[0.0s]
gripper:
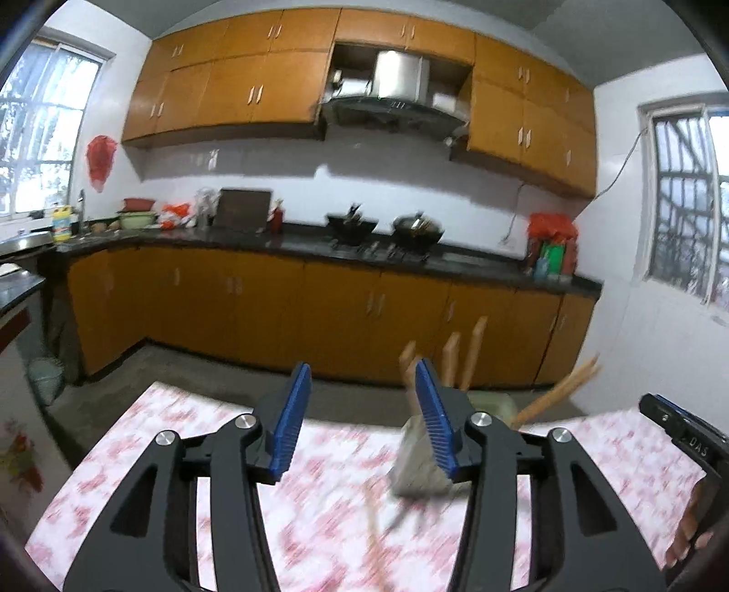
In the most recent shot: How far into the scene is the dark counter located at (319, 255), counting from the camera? 1.38 m
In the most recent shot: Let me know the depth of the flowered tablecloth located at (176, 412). 0.37 m
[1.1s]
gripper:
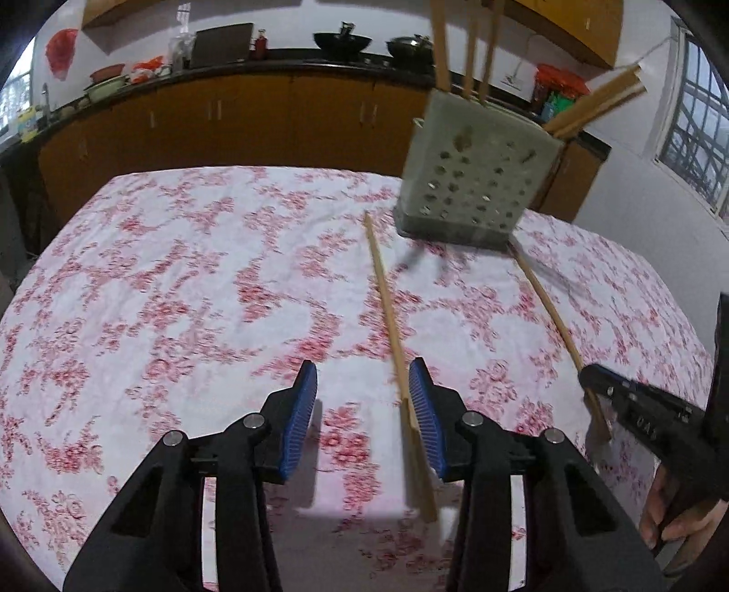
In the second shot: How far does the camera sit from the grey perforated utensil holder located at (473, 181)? 0.22 m
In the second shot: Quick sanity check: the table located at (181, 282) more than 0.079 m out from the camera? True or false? true
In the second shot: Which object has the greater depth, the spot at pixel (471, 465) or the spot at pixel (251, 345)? the spot at pixel (251, 345)
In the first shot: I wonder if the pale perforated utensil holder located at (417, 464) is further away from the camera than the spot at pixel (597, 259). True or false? false
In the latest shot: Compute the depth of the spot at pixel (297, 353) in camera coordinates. 0.17 m
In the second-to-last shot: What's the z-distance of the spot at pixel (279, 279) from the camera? 1.41 m
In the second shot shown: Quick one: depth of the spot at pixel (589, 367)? 0.17 m
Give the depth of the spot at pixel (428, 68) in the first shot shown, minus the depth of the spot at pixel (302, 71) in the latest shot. 0.37 m
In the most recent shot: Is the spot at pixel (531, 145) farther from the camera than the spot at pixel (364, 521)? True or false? true
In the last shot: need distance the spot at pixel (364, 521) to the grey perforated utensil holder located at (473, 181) 0.26 m
